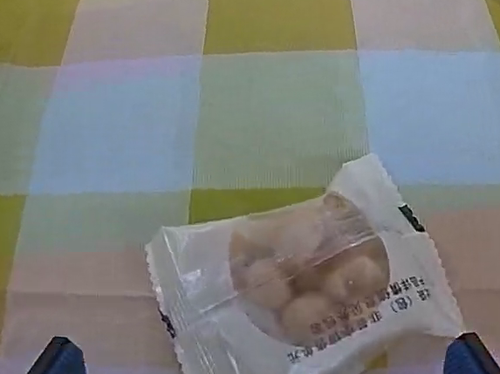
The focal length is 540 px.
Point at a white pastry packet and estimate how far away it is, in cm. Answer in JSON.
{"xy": [280, 307], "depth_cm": 13.0}
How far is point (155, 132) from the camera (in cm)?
17.7
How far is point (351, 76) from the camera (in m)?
0.183
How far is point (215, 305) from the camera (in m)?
0.134
